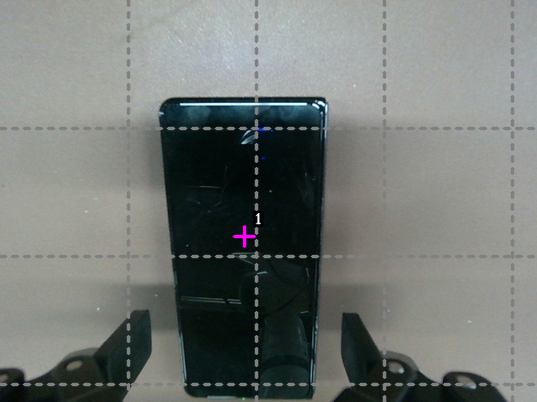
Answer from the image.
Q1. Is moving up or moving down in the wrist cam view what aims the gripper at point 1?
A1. up

